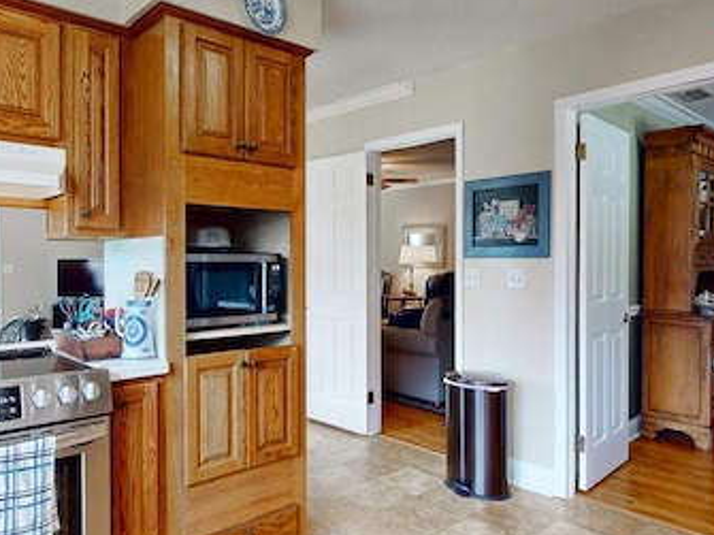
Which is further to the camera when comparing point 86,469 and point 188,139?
point 188,139

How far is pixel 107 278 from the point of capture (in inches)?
98.4

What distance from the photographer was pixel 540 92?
3.18m

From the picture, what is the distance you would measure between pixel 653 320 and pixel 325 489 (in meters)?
2.67

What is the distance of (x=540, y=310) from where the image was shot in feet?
10.4

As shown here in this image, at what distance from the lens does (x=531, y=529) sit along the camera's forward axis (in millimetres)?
2706

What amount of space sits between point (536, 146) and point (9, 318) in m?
2.76

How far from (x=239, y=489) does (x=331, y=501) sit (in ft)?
3.00

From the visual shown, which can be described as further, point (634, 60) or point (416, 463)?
point (416, 463)

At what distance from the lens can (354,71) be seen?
374cm

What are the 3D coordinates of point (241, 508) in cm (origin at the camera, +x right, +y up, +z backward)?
(-46, -96, -225)

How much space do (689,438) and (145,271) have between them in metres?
3.82

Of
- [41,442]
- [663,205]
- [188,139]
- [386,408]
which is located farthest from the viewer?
[386,408]

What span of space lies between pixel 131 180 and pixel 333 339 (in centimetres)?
236

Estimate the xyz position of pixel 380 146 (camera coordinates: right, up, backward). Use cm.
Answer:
(17, 88, -407)

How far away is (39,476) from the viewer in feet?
5.32

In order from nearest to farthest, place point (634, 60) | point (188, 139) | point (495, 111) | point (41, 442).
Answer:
point (41, 442), point (188, 139), point (634, 60), point (495, 111)

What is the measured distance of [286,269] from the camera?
2507mm

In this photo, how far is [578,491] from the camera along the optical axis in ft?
10.3

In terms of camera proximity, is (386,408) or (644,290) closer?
(644,290)

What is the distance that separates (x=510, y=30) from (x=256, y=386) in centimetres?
231

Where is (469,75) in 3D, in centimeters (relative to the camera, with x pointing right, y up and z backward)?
(71, 120, -353)

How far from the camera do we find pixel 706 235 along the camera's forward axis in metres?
4.12
